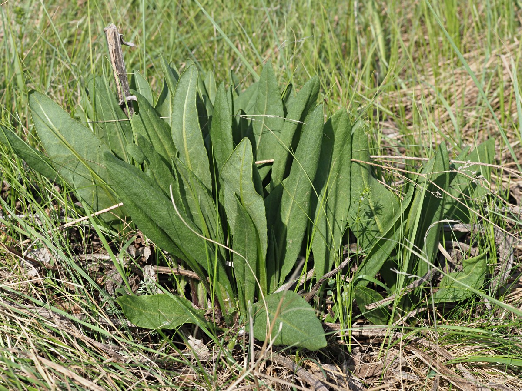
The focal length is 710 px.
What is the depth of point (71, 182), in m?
0.865
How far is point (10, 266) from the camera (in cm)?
86.2
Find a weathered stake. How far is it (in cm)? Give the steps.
Pixel: (120, 67)
Endpoints: (110, 25), (129, 117)
Apparent size = √((129 − 110)² + (117 − 25)²) = 94 px
Real size ≈ 11.3 cm
Depth = focal length × real size ÷ apparent size = 710 × 11.3 ÷ 94 = 85.4 cm
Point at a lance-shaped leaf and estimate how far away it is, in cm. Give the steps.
Pixel: (298, 197)
Endpoints: (274, 286), (320, 105)
Apparent size = √((320 − 274)² + (286 − 105)²) = 187 px
Real size ≈ 21.3 cm
Depth = focal length × real size ÷ apparent size = 710 × 21.3 ÷ 187 = 80.9 cm
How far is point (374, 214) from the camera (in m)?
0.841
